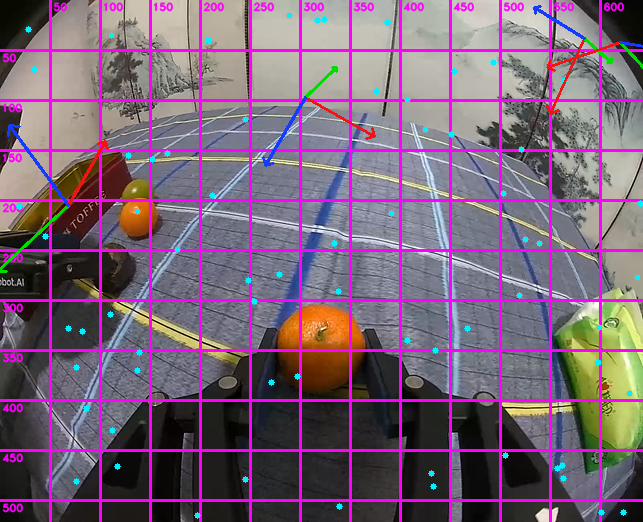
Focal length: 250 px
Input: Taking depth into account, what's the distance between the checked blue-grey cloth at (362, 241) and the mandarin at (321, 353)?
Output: ~107 millimeters.
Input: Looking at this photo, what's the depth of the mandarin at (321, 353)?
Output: ~94 millimeters.
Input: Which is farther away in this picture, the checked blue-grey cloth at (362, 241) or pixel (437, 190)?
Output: Pixel (437, 190).
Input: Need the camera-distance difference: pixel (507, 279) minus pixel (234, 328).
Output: ~31 millimeters.
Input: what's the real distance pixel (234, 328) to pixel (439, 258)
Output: ~152 millimeters.
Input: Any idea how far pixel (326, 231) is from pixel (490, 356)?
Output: ~148 millimeters.
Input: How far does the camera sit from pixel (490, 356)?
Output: ~122 millimeters.
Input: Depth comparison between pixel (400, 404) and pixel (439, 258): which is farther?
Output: Pixel (439, 258).
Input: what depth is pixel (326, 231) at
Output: ~187 millimeters.
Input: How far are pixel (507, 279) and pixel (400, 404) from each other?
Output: ~166 millimeters.
